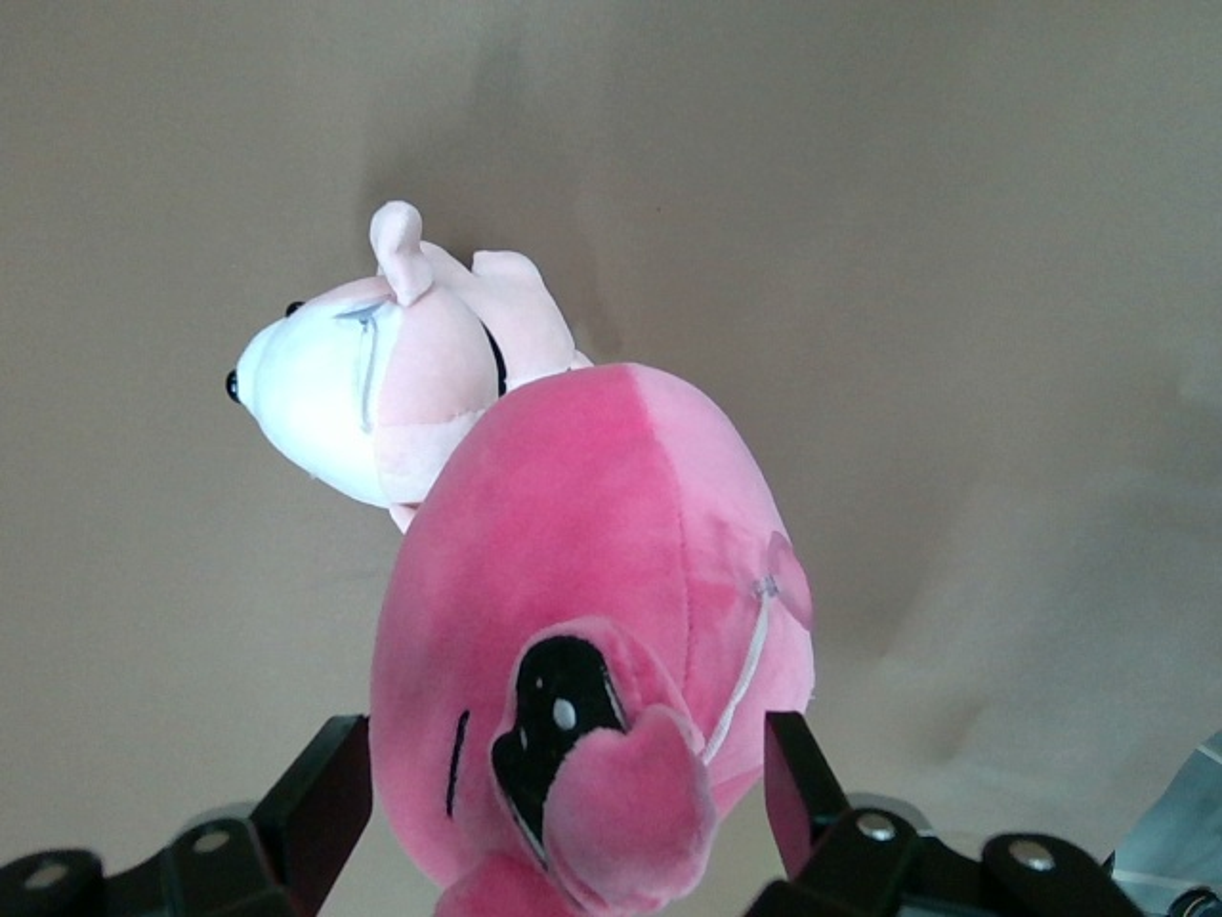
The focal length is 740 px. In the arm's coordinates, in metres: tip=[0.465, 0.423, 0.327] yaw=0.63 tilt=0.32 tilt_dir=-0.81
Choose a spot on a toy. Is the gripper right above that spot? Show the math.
Toy: at (575, 554)
Where the gripper would land: (568, 358)
Gap right in the image ≈ 0.004 m
Gap up in the image ≈ 0.041 m, after correcting for the viewing angle (in raw pixels, the point is below the landing spot)
Image right, in the arm's axes = (cos(yaw), sin(yaw)) = (cos(0.63), sin(0.63)) = (0.808, 0.589)
Image up, in the arm's axes = (-sin(yaw), cos(yaw)) = (-0.589, 0.808)
Move = gap right · image right + gap up · image up = 0.004 · (0.808, 0.589) + 0.041 · (-0.589, 0.808) = (-0.021, 0.035) m
Goal = tip + move = (0.465, 0.423) + (-0.021, 0.035) = (0.444, 0.458) m
Distance to move = √((-0.021)² + 0.035²) = 0.041 m
Lined up (within 0.02 m)? 0.041 ≥ 0.02, so no
